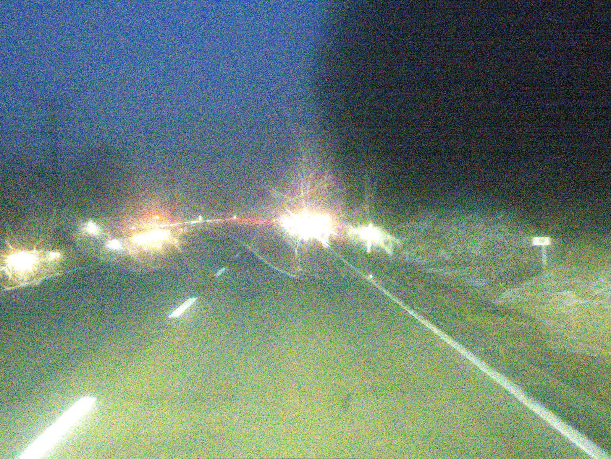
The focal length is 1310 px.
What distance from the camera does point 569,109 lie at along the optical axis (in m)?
31.2

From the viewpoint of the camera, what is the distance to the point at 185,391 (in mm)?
10838

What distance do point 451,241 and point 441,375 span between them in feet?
84.3

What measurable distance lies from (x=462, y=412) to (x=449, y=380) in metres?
2.05

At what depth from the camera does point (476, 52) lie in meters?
39.4

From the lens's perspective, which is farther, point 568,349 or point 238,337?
point 238,337

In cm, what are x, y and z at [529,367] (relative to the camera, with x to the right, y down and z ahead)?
(219, 134, 1286)

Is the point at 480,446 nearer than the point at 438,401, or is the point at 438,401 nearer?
the point at 480,446

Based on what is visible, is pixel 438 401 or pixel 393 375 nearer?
pixel 438 401

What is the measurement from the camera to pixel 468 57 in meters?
39.3

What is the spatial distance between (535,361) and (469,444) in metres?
3.74

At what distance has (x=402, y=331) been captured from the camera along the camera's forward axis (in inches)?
627

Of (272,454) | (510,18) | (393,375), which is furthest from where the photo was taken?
(510,18)

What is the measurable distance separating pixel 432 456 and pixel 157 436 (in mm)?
1858

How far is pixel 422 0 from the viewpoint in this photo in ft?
153

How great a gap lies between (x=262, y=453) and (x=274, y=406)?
194 cm

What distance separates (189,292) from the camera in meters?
23.6

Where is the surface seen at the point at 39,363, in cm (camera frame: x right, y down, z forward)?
(-261, 131, 1283)

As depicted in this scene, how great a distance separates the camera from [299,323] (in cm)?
1733

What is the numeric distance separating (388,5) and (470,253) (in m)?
16.4

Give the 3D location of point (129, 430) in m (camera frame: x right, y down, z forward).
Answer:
(-1.20, 1.36, 8.95)

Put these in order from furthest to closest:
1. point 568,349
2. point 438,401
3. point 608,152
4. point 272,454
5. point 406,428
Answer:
point 608,152 > point 568,349 > point 438,401 > point 406,428 > point 272,454

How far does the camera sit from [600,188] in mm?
29550
